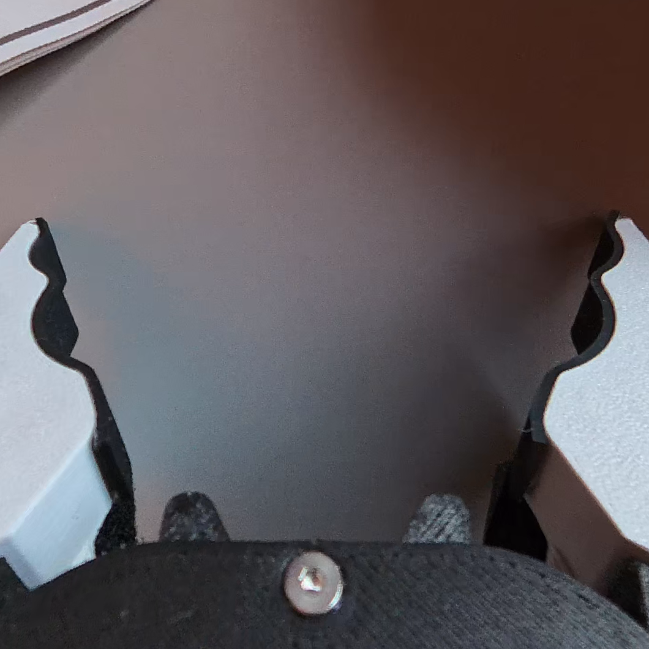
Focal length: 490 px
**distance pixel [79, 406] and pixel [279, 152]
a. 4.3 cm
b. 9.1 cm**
b

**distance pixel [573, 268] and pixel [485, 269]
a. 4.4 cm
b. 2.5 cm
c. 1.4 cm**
b

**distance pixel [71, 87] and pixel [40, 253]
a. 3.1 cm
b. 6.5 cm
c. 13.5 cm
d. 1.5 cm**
b

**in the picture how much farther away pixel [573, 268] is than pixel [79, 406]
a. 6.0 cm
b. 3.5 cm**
a

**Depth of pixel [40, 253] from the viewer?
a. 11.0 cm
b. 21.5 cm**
a

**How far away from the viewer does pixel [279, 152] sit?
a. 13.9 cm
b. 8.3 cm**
a

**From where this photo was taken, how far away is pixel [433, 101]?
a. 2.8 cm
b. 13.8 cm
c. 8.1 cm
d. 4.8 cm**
b

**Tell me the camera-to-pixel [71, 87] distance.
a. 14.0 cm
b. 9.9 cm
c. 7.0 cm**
a

